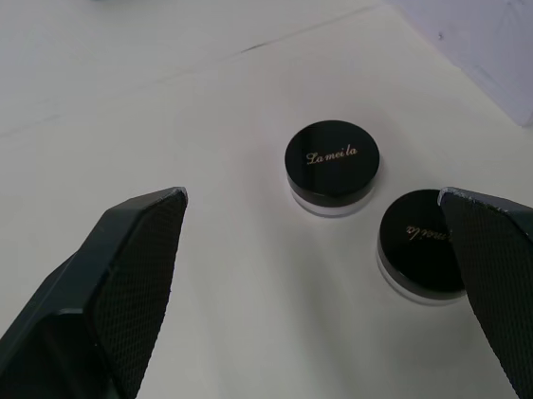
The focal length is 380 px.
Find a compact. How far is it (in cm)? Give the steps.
Location: (332, 157)
Endpoints: (332, 120), (332, 216)
Apparent size = 216 - 120 = 96 px
Real size: about 5.6 cm
Distance = focal length * real size / apparent size = 380 * 5.6 / 96 = 22.2 cm
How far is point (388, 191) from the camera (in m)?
0.22
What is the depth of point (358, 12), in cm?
31.8
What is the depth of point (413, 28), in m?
0.30
